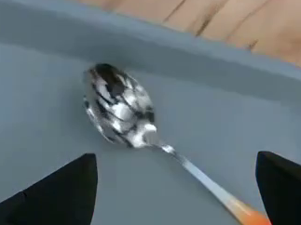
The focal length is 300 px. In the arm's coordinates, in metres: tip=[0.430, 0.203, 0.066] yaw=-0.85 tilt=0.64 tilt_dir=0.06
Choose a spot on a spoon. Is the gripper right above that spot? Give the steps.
Spoon: at (120, 115)
Going straight down, the gripper lands at: (122, 163)
Gap right in the picture ~ -0.011 m
Gap up in the picture ~ 0.023 m
Picture right, in the arm's axes = (cos(yaw), sin(yaw)) = (cos(-0.85), sin(-0.85)) = (0.660, -0.751)
Picture up, in the arm's axes = (-sin(yaw), cos(yaw)) = (0.751, 0.660)
Move = gap right * picture right + gap up * picture up = -0.011 * (0.660, -0.751) + 0.023 * (0.751, 0.660) = (0.010, 0.023) m
Goal = tip + move = (0.430, 0.203) + (0.010, 0.023) = (0.440, 0.226) m
Length of the move = sqrt(0.010**2 + 0.023**2) = 0.025 m
Lined up (within 0.02 m)? 0.025 >= 0.02, so no
